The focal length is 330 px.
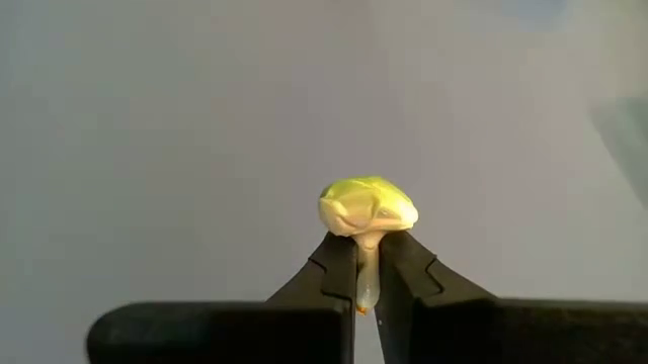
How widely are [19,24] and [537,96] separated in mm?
425

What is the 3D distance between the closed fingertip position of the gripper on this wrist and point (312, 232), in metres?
0.108

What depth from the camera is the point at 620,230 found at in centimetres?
25.7

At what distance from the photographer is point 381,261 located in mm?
84

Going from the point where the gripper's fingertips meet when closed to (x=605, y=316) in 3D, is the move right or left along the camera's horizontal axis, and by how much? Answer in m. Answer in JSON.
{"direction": "right", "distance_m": 0.019}

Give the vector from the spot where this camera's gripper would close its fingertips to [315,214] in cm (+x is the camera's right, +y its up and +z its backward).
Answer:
(-1.7, -0.3, -11.0)

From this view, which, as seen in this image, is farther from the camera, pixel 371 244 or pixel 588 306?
pixel 371 244

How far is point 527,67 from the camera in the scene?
313 mm

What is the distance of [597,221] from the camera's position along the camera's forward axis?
0.256 metres

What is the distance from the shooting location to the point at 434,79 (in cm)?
28.6

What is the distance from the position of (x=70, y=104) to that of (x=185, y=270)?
0.142 meters

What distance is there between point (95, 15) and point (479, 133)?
1.051 ft

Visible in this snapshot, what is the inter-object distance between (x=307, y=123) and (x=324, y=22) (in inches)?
4.32

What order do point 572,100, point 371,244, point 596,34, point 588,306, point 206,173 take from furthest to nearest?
1. point 596,34
2. point 572,100
3. point 206,173
4. point 371,244
5. point 588,306

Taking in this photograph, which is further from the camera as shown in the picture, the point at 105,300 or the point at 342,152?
the point at 342,152

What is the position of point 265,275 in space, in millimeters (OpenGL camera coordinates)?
(-36, -56, -199)

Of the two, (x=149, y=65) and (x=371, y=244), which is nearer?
(x=371, y=244)

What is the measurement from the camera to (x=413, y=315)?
0.063 metres

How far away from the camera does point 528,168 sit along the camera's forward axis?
0.265m

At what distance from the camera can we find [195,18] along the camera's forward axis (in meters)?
0.270

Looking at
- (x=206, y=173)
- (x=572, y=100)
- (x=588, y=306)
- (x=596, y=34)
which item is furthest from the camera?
(x=596, y=34)

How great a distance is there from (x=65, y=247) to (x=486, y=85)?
1.105 feet

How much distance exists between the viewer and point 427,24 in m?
0.314

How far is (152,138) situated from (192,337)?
0.219 meters

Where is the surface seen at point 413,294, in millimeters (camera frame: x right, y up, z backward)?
(17, -21, -63)

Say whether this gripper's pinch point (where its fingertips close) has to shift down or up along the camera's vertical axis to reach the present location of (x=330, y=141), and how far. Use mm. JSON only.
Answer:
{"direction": "up", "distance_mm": 49}

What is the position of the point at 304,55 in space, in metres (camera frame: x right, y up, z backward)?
(-0.017, 0.106, -0.273)
